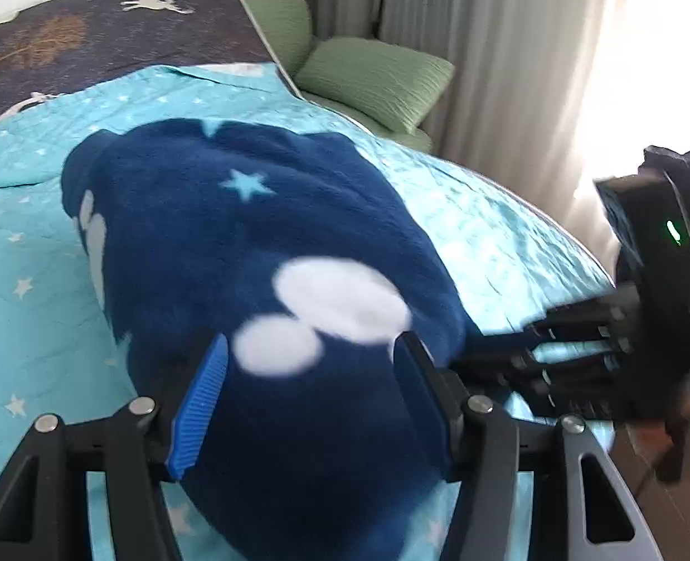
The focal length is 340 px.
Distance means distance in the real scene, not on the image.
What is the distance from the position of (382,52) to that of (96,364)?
116.0 centimetres

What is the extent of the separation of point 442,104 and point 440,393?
4.196 feet

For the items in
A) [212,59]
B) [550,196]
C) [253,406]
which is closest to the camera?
[253,406]

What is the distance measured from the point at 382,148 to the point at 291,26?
0.840 m

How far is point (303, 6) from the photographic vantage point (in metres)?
1.050

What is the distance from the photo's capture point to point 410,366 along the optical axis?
104 mm

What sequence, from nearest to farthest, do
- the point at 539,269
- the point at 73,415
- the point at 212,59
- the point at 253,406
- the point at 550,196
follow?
1. the point at 253,406
2. the point at 73,415
3. the point at 539,269
4. the point at 212,59
5. the point at 550,196

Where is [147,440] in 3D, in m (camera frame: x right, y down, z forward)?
(-0.045, 0.039, 0.065)

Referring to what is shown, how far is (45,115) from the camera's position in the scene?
0.490 meters

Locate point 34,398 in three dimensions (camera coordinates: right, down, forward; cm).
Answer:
(-22.1, 9.4, 16.2)

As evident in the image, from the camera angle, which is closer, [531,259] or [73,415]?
[73,415]

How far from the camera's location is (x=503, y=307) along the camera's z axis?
14.71 inches

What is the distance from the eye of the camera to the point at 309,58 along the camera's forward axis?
1090mm

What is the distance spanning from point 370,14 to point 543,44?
0.675 m

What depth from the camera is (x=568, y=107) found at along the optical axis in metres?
0.840

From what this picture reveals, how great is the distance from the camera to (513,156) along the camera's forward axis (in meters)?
1.083

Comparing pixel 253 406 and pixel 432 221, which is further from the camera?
pixel 432 221

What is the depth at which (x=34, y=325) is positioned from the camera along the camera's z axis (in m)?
0.203

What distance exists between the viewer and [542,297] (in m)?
0.403

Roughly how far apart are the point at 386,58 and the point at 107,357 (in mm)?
1119

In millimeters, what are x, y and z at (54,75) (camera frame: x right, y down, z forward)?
(-752, -530, 532)

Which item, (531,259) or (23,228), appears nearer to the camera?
(23,228)

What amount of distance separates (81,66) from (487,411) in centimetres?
107.0
